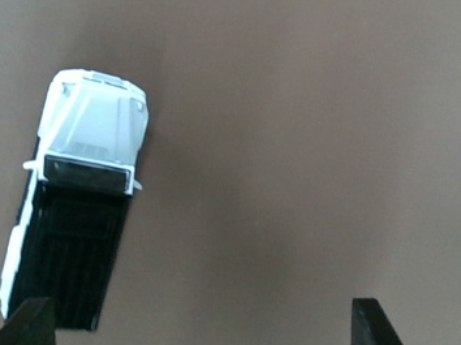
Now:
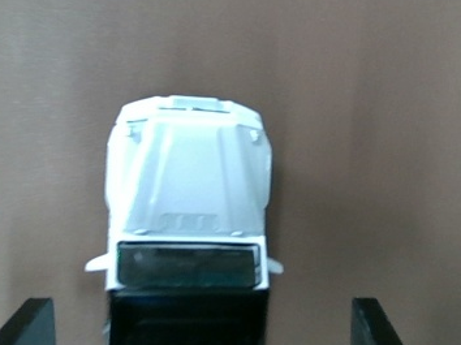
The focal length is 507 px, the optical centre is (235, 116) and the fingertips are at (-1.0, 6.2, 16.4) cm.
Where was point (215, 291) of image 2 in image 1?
[100, 191]
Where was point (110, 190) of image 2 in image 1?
[43, 123]
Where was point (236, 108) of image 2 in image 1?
[131, 87]
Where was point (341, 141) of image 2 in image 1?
[194, 119]
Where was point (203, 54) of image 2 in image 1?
[117, 45]
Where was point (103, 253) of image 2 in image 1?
[32, 159]
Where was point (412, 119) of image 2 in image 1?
[242, 114]
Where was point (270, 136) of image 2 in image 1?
[149, 107]
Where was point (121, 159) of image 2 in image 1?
[54, 105]
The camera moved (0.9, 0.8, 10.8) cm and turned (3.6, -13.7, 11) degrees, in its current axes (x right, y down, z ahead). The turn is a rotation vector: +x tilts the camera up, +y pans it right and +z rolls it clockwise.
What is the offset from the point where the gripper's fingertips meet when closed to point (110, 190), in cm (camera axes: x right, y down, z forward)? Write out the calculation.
In image 1: (43, 123)
Lens distortion: small
Without the rotation = (43, 123) rotated by (-3.6, 13.7, -11) degrees = (179, 177)
Parallax in x = 179 − 110 = 69 px
Pixels from centre = 179 − 235 = -56 px
Depth = (focal length × move right − pixels from centre × move ahead) ÷ parallax = (507 × 0.9 − (-56) × 10.8) ÷ 69 = (456.3 − (-604.8)) ÷ 69 = 1061.1 ÷ 69 = 15.4 cm
Right of the camera = (x − centre x) × depth ÷ focal length = (110 − 235) × 15.4 ÷ 507 = -3.8 cm
Down from the camera = (y − centre y) × depth ÷ focal length = (190 − 116) × 15.4 ÷ 507 = 2.2 cm
Offset = (right, down, depth) − fingertips = (-3.8, 2.2, 15.4) − (-1.0, 6.2, 16.4) = (-2.8, -4.0, -1.0) cm
Between the fingers? no
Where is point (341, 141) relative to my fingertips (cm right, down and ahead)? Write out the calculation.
In image 1: (194, 119)
Lens distortion: small, but the parallax is too slight for a reliable depth
Estimated depth ≈ 19.1 cm
Right of the camera = (x − centre x) × depth ÷ focal length = (341 − 235) × 19.1 ÷ 507 = 4.0 cm
Down from the camera = (y − centre y) × depth ÷ focal length = (141 − 116) × 19.1 ÷ 507 = 0.9 cm
Offset = (right, down, depth) − fingertips = (4.0, 0.9, 19.1) − (-1.0, 6.2, 16.4) = (5.0, -5.3, 2.7) cm
Between the fingers? no
